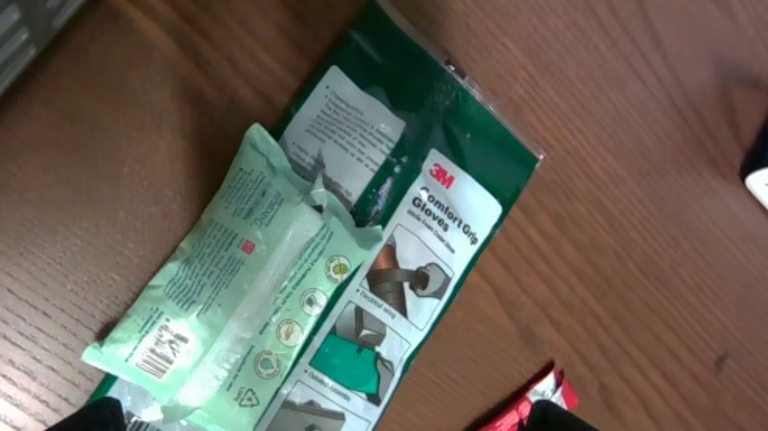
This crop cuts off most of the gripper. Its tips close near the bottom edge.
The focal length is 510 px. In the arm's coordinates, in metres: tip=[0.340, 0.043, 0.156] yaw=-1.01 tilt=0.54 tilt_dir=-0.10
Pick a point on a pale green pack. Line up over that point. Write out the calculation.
Pale green pack: pixel (207, 338)
Where the gripper would land: (212, 315)
Error right in the image ~ -0.002 m
Error up in the image ~ -0.009 m
Image right, in the arm's axes = (cos(yaw), sin(yaw)) = (cos(-1.01), sin(-1.01)) = (0.532, -0.847)
Image up, in the arm's axes = (-sin(yaw), cos(yaw)) = (0.847, 0.532)
Move = error right * image right + error up * image up = -0.002 * (0.532, -0.847) + (-0.009) * (0.847, 0.532) = (-0.009, -0.003) m
Target = tip + move = (0.340, 0.043) + (-0.009, -0.003) = (0.331, 0.040) m
Length of the move = sqrt((-0.009)**2 + (-0.003)**2) = 0.009 m
Already lined up (within 0.02 m)? 0.009 < 0.02, so yes
